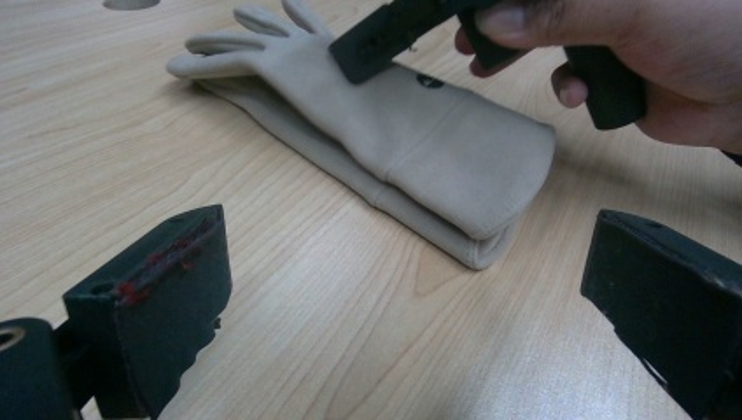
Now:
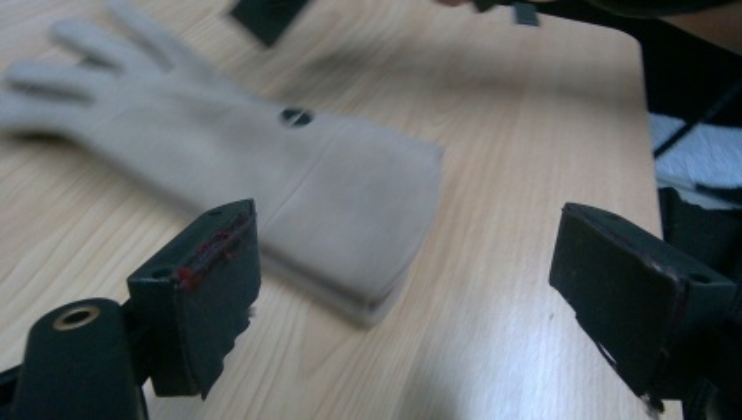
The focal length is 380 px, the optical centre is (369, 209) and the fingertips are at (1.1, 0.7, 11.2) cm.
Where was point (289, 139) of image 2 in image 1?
[421, 97]
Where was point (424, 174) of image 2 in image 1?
[538, 143]
